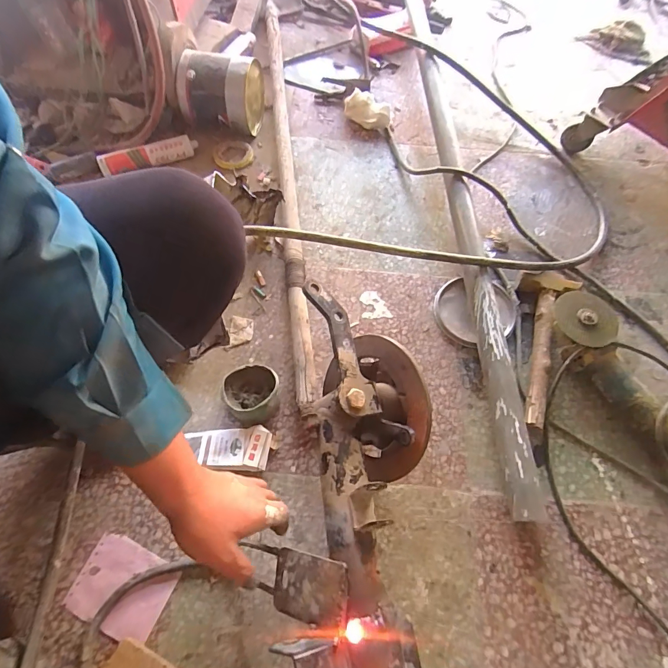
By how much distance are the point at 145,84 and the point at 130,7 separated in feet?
0.46

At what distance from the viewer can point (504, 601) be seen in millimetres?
532

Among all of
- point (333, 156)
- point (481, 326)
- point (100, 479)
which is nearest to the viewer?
point (100, 479)

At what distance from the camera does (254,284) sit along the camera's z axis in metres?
0.77

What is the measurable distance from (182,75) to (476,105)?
0.74m

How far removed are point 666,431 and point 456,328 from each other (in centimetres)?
34.8

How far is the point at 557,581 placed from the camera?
1.790 feet

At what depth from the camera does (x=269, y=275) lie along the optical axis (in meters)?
0.78

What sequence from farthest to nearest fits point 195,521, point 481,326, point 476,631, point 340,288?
point 340,288 > point 481,326 > point 476,631 > point 195,521

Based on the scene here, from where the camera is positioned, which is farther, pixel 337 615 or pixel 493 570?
pixel 493 570

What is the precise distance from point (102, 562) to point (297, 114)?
3.483 ft

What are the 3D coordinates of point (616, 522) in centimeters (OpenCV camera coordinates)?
(42.2, 28.1, 58.2)

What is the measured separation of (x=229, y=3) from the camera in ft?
4.33

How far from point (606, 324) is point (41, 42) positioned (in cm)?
134.0

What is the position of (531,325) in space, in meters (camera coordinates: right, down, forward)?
(0.372, -0.016, 0.736)

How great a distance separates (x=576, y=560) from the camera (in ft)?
1.83

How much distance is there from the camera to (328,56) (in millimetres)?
1166

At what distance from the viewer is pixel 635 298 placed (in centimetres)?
77.7

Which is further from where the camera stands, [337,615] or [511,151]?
[511,151]

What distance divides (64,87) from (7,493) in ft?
2.97

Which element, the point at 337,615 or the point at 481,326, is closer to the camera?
the point at 337,615

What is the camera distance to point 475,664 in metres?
0.50

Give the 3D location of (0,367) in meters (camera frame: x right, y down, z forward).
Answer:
(-0.230, 0.023, 0.269)
